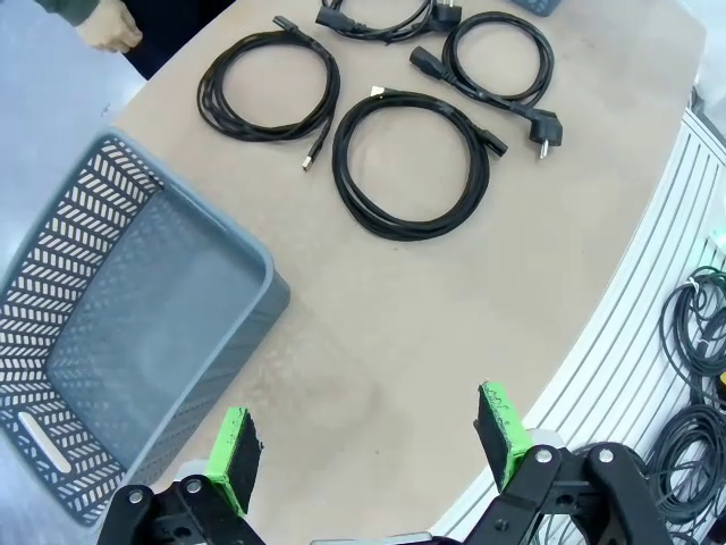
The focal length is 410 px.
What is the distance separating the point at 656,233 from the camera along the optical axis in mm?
554

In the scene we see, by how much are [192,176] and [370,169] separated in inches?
7.79

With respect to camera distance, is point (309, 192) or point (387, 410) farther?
point (309, 192)

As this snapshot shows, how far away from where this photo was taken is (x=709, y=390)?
0.508 metres

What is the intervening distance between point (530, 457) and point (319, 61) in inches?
18.61

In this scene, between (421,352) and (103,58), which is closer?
(421,352)

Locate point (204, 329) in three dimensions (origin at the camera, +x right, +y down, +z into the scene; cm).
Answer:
(-16.1, 5.3, 39.8)

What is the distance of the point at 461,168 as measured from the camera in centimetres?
42.0

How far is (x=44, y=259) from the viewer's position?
31.6cm

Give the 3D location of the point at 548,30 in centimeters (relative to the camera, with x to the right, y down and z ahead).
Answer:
(25.5, -33.9, 45.0)

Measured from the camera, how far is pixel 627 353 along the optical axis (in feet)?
1.739

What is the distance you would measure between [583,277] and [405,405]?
235 millimetres

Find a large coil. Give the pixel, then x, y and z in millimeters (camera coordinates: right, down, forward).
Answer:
(408, 231), at (46, -46, 400)

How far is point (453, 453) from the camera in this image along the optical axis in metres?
0.379

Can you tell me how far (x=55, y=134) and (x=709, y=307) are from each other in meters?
2.231

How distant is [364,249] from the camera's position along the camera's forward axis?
1.342 ft

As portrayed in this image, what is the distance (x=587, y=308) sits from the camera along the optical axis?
1.305ft
